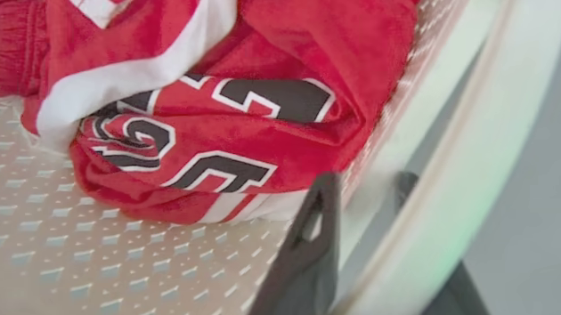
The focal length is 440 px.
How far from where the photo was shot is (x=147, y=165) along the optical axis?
205 millimetres

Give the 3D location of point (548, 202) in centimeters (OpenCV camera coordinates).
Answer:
(14.7, 2.5, 22.1)

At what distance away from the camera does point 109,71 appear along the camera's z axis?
0.652 feet

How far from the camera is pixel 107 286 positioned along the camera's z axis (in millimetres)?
193

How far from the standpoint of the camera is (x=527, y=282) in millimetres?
227

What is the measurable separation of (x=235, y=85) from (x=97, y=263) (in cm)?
9.6

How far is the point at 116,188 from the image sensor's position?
0.707 feet

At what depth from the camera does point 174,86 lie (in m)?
0.201

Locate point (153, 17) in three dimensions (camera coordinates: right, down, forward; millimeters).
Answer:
(-53, -60, 198)

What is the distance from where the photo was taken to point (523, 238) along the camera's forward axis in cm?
22.6

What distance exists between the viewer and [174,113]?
20.3 centimetres

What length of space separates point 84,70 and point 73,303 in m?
0.095

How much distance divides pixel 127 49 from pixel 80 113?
0.111ft

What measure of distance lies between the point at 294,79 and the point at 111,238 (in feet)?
0.358

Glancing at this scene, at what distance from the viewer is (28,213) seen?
0.705 feet

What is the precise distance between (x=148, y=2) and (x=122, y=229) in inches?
4.02

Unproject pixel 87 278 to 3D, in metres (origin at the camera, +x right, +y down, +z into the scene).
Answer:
(-0.078, 0.050, 0.195)
